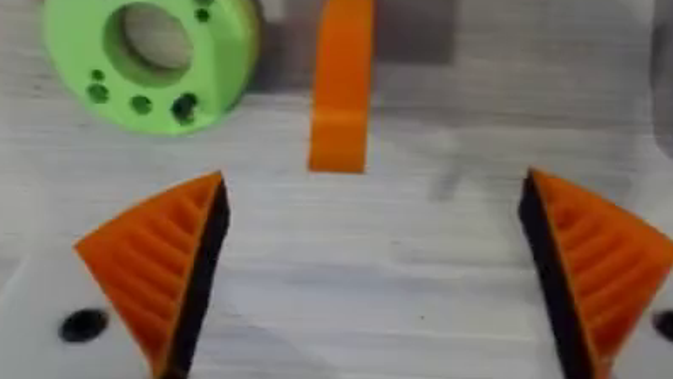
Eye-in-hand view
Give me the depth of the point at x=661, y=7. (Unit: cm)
Maybe 26.0 cm.
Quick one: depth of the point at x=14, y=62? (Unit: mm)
295 mm from the camera.
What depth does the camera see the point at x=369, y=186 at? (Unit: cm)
That's 32.0 cm.
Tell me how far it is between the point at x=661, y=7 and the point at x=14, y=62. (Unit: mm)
Looks like 294 mm.
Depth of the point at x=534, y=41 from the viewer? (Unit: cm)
I'd estimate 27.2 cm.
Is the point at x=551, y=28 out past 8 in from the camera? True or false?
true
